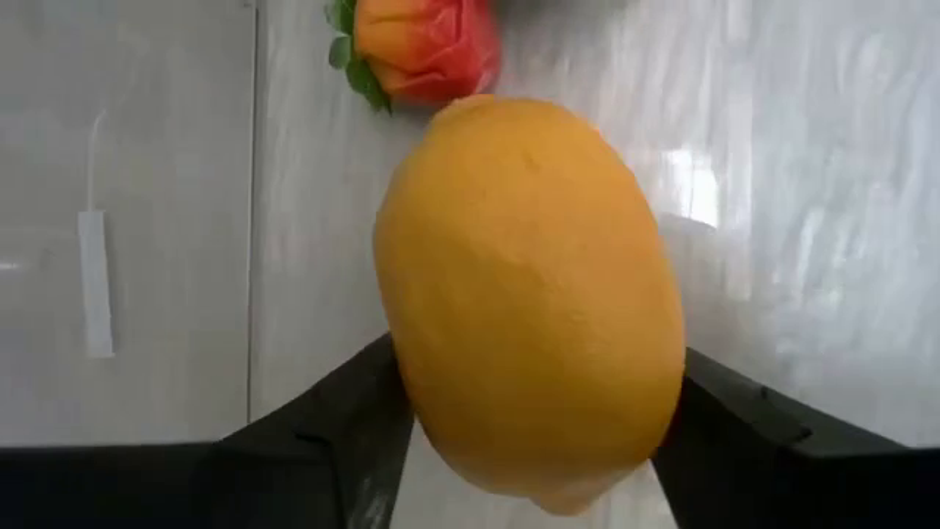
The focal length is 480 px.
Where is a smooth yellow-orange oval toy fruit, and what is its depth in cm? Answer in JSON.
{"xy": [529, 300], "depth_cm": 6.9}
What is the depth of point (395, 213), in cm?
7.8
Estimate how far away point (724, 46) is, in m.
0.110
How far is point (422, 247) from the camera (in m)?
0.074
